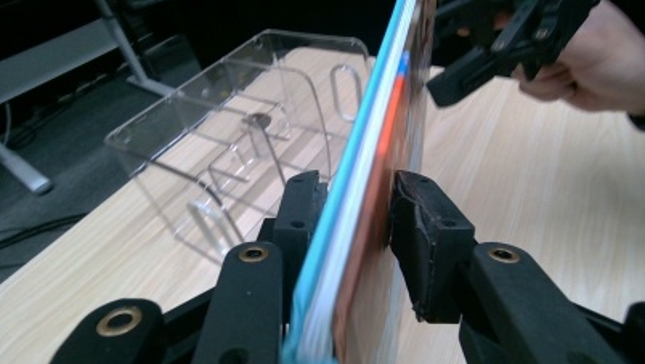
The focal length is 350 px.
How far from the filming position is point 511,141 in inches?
17.59

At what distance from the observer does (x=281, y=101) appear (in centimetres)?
40.3

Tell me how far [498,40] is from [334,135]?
29.6 cm

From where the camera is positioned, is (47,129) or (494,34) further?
(47,129)

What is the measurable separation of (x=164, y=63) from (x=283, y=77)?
219.5 centimetres

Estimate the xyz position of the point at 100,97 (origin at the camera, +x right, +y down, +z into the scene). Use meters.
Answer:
(-1.290, -0.494, 2.028)

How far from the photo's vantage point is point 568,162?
411 mm

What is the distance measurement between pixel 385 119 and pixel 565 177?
1.330 feet

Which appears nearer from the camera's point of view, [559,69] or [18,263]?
[559,69]

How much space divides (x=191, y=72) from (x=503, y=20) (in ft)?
6.947

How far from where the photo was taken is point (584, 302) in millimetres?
297

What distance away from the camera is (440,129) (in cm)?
48.2

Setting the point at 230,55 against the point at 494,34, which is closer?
the point at 494,34

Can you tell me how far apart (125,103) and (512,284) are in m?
2.229

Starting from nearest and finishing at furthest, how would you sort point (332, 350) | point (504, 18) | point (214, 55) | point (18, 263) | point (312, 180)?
1. point (332, 350)
2. point (312, 180)
3. point (504, 18)
4. point (18, 263)
5. point (214, 55)

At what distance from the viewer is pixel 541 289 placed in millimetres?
60

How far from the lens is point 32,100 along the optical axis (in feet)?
6.342

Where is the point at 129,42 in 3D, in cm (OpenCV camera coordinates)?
(-112.3, -81.2, 202.8)

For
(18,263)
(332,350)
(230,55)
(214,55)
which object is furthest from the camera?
(214,55)

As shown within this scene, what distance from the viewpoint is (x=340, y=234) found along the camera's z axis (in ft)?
0.219

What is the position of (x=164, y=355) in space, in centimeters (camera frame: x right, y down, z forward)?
(-2.8, 3.1, 6.1)

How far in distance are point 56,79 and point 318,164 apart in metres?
2.220

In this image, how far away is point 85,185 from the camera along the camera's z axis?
148.0 cm
